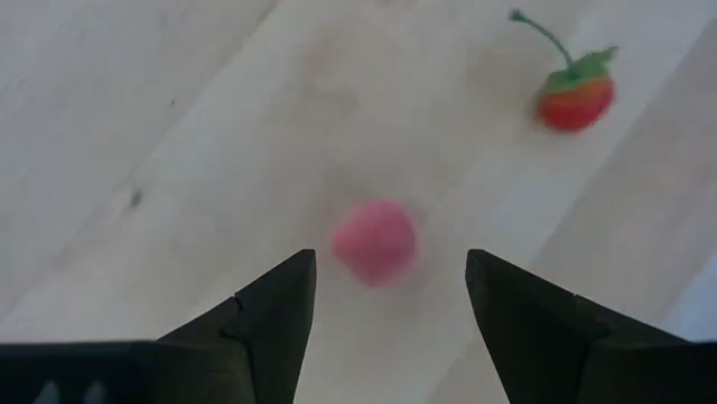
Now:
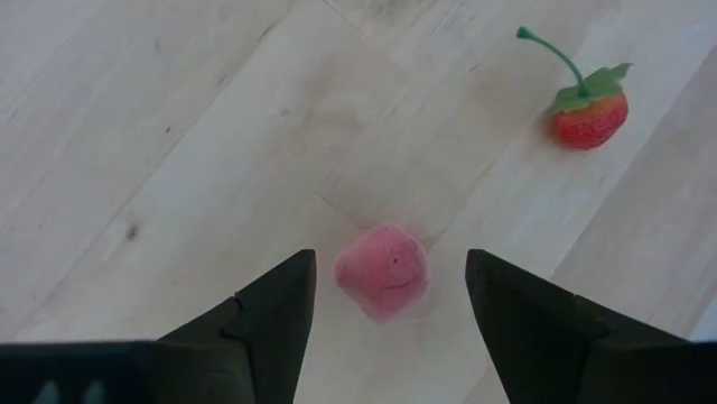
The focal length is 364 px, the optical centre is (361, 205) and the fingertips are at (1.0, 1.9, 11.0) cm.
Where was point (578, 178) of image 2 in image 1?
[566, 160]
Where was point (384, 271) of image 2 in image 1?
[378, 242]
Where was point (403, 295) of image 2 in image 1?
[396, 263]
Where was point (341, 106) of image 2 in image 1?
[340, 84]
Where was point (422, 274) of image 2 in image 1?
[414, 242]
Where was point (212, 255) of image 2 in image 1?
[212, 225]
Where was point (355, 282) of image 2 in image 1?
[350, 252]
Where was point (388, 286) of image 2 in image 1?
[381, 255]
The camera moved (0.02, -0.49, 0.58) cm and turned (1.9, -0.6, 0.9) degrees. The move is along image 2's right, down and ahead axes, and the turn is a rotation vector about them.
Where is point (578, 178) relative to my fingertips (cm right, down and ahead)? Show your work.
In image 1: (566, 160)
Lens distortion: small
Without the rotation = (566, 160) rotated by (-1.9, 0.6, -0.9) degrees = (570, 169)
Parallax in y = 169 - 178 = -9 px, too small to triangulate
Depth by eye ≈ 14.5 cm
Right of the camera ≈ 8.8 cm
Down from the camera ≈ -1.0 cm
From the fingertips = (right, down, depth) - fingertips = (8.8, -1.0, 14.5) - (1.0, 1.9, 11.0) = (7.8, -2.9, 3.5) cm
Between the fingers? no
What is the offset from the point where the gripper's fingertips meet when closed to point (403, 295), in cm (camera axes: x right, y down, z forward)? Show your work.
In image 1: (396, 263)
Lens distortion: small
Without the rotation = (396, 263) rotated by (-1.9, 0.6, -0.9) degrees = (401, 275)
Parallax in y = 275 - 295 = -20 px
Pixels from centre = 275 - 205 = 70 px
Depth = (focal length * move down - pixels from centre * move ahead) / parallax = (364 * (-0.49) - 70 * 0.58) / (-20) = (-178.36 - 40.6) / (-20) = -218.96 / (-20) = 10.9 cm
Right of the camera = (x - centre x) * depth / focal length = (403 - 361) * 10.9 / 364 = 1.3 cm
Down from the camera = (y - centre y) * depth / focal length = (295 - 205) * 10.9 / 364 = 2.7 cm
From the fingertips = (right, down, depth) - fingertips = (1.3, 2.7, 10.9) - (1.0, 1.9, 11.0) = (0.3, 0.8, -0.1) cm
Between the fingers? yes
